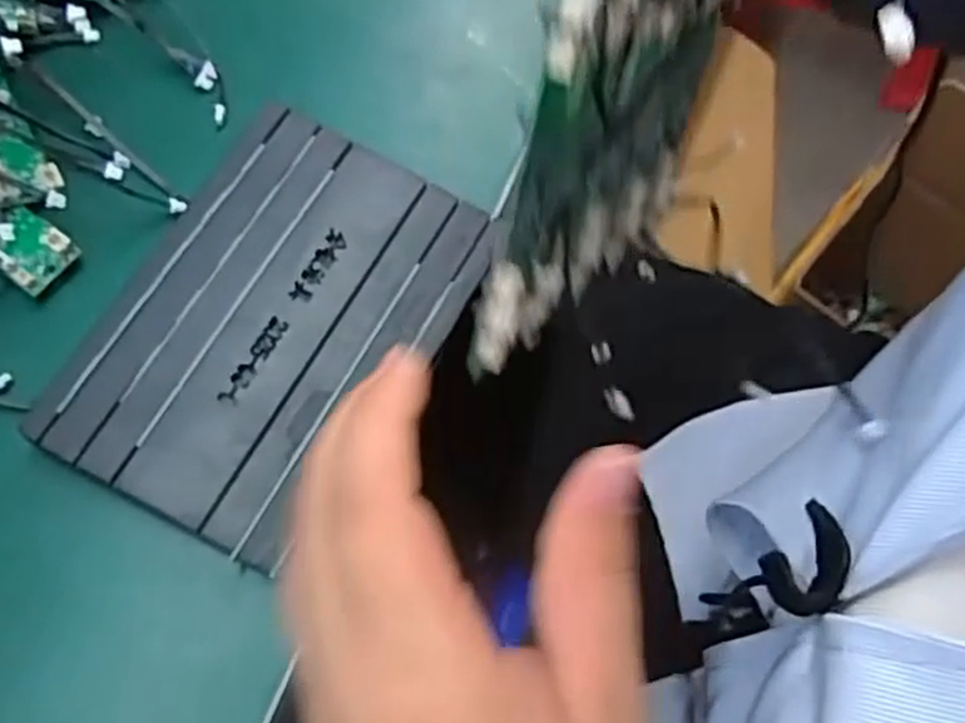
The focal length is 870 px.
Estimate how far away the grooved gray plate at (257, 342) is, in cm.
28.8
